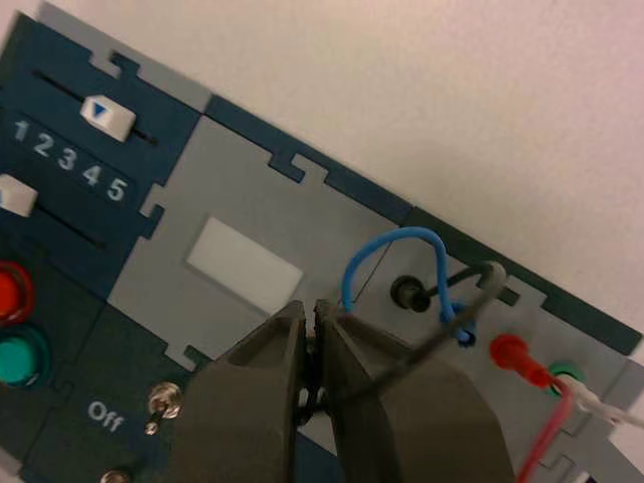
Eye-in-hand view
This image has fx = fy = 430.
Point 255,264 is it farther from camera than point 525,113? no
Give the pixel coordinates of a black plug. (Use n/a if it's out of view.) 410,292
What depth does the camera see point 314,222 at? 18.3 cm
